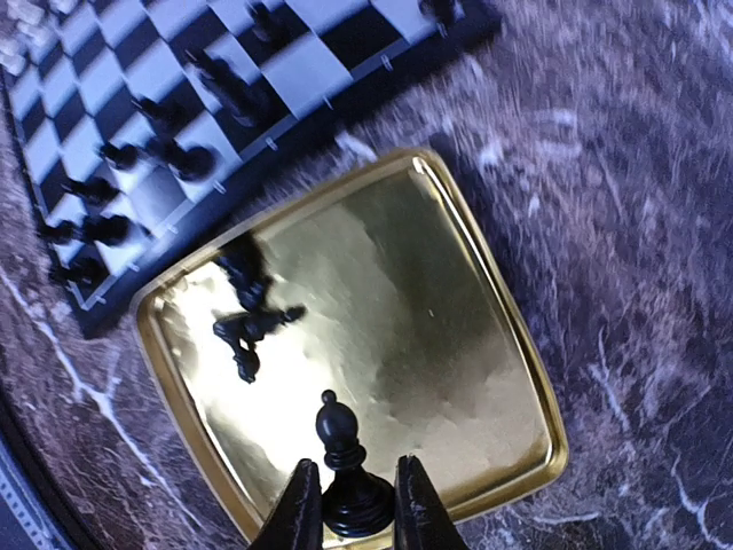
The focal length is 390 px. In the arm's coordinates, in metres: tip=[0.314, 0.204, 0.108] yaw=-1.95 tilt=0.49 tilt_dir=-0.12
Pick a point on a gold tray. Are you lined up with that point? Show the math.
Gold tray: at (410, 329)
Where the gripper would land: (383, 391)
Error right in the image: about 0.012 m
Error up in the image: about 0.030 m
Image right, in the arm's axes = (cos(yaw), sin(yaw)) = (cos(-1.95), sin(-1.95)) = (-0.370, -0.929)
Image up, in the arm's axes = (-sin(yaw), cos(yaw)) = (0.929, -0.370)
Move = error right * image right + error up * image up = 0.012 * (-0.370, -0.929) + 0.030 * (0.929, -0.370) = (0.023, -0.022) m
Goal = tip + move = (0.314, 0.204) + (0.023, -0.022) = (0.337, 0.182) m
Length of the move = sqrt(0.023^2 + (-0.022)^2) = 0.032 m
Lined up (within 0.02 m)? 0.032 >= 0.02, so no
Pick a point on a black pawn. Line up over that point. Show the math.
Black pawn: at (123, 157)
Where the gripper would land: (383, 391)
Error right in the image: about -0.132 m
Error up in the image: about 0.117 m
Image right, in the arm's axes = (cos(yaw), sin(yaw)) = (cos(-1.95), sin(-1.95)) = (-0.370, -0.929)
Image up, in the arm's axes = (-sin(yaw), cos(yaw)) = (0.929, -0.370)
Move = error right * image right + error up * image up = -0.132 * (-0.370, -0.929) + 0.117 * (0.929, -0.370) = (0.158, 0.079) m
Goal = tip + move = (0.314, 0.204) + (0.158, 0.079) = (0.472, 0.283) m
Length of the move = sqrt(0.158^2 + 0.079^2) = 0.177 m
Lined up to begin with (within 0.02 m)? 0.177 >= 0.02, so no
